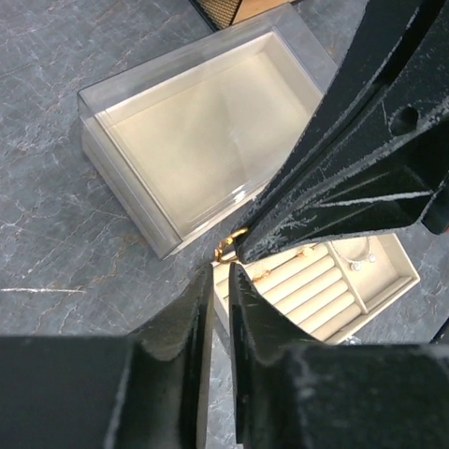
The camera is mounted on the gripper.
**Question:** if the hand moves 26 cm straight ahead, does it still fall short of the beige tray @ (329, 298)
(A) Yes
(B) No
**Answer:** B

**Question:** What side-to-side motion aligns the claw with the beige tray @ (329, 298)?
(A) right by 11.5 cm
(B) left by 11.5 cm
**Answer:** A

